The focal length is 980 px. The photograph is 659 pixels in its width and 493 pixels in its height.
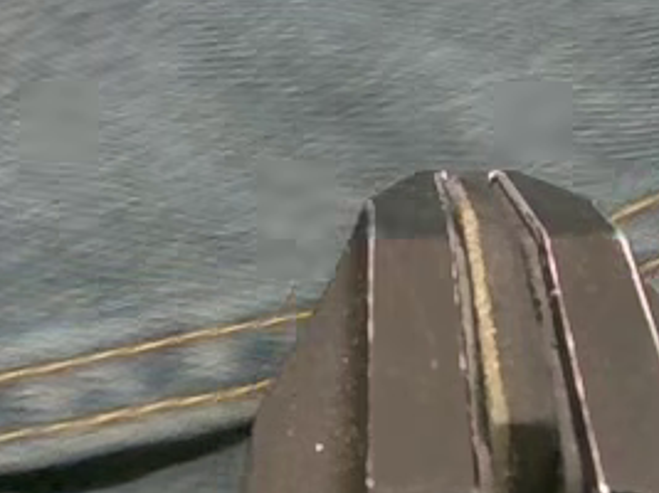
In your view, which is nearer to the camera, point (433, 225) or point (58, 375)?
point (433, 225)

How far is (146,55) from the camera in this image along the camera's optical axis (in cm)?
11.3

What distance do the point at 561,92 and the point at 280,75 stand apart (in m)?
0.032

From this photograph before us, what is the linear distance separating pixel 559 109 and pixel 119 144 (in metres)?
0.049

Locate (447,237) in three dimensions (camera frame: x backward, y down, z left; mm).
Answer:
(-72, -1, -9)

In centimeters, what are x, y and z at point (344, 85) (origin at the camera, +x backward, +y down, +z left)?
(-11.0, -1.8, -0.2)

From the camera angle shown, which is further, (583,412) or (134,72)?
(134,72)

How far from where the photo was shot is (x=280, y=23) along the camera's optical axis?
0.113 meters

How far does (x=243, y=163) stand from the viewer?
4.22 inches

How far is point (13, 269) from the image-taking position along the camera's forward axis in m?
0.103

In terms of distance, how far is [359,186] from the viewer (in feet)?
0.345

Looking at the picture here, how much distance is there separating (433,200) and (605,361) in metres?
0.021

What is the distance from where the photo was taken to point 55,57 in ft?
0.373

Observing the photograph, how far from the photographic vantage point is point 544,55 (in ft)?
0.360

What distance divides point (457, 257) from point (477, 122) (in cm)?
4.1

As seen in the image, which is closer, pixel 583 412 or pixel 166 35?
pixel 583 412

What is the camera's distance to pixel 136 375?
97 millimetres

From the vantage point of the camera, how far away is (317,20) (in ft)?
0.370

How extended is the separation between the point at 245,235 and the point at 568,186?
3.5 cm

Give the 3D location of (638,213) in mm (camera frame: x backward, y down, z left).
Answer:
(-100, -4, -32)
